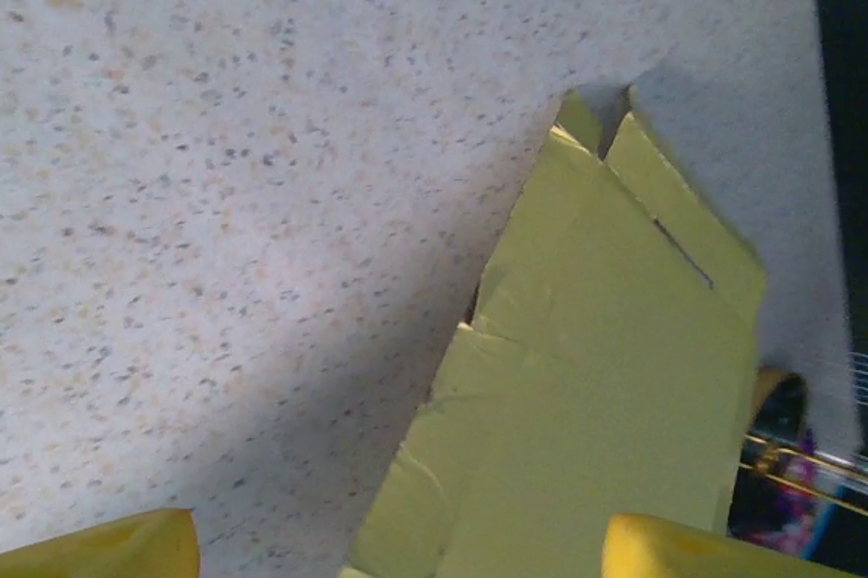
Input: Is the paper box at (592, 392) less than 100 millimetres away from the gripper tips or not?
Output: No
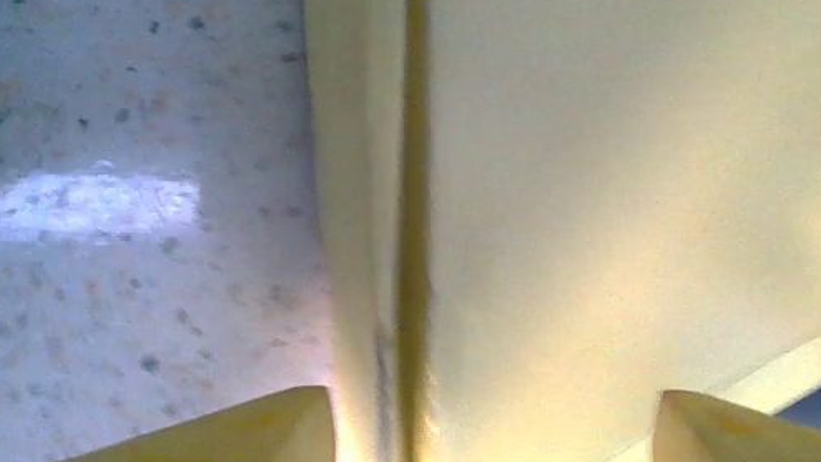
Input: Is the box at (610, 108) less than 100 millimetres away from the gripper tips or not?
Output: Yes
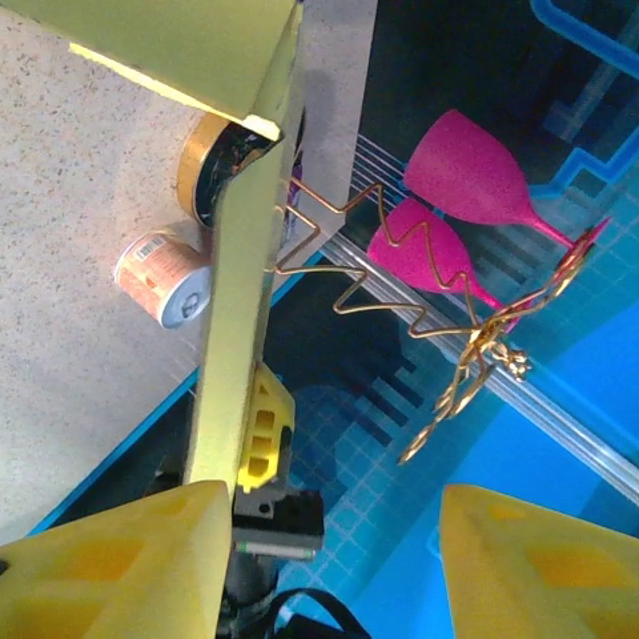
Input: Is the can at (160, 272) less than 200 millimetres away from the gripper tips or not?
Output: No
